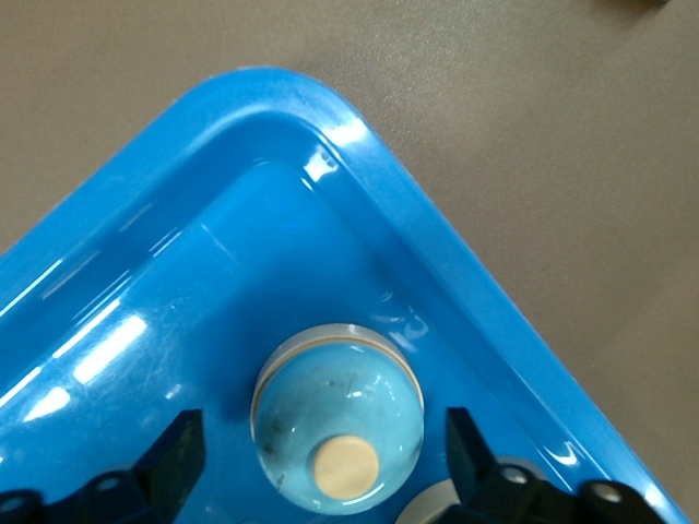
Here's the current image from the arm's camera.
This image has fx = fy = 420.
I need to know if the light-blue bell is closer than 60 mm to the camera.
no
